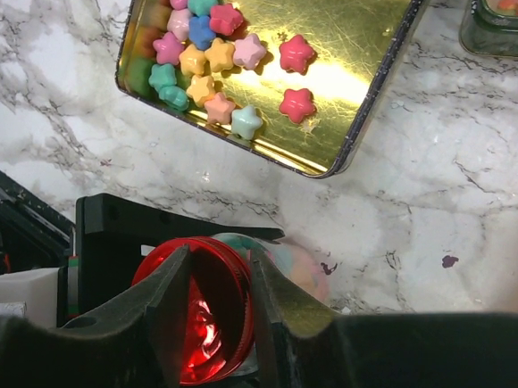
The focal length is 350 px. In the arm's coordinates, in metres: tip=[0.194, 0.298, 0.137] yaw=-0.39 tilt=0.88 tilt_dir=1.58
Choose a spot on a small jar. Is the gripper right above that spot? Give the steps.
Small jar: pixel (488, 28)
Spot straight below the gripper: (298, 223)
Offset right in the picture ≈ 0.106 m
Offset up in the picture ≈ 0.103 m
Picture right, in the arm's axes = (cos(yaw), sin(yaw)) = (cos(-0.39), sin(-0.39)) = (0.925, -0.380)
Picture up, in the arm's axes = (-sin(yaw), cos(yaw)) = (0.380, 0.925)
Move = offset right * picture right + offset up * picture up = 0.106 * (0.925, -0.380) + 0.103 * (0.380, 0.925) = (0.137, 0.055) m
New position = tip + move = (0.194, 0.298) + (0.137, 0.055) = (0.331, 0.353) m
Length of the move = sqrt(0.137^2 + 0.055^2) = 0.148 m
Lined up (within 0.02 m)? 0.148 >= 0.02, so no
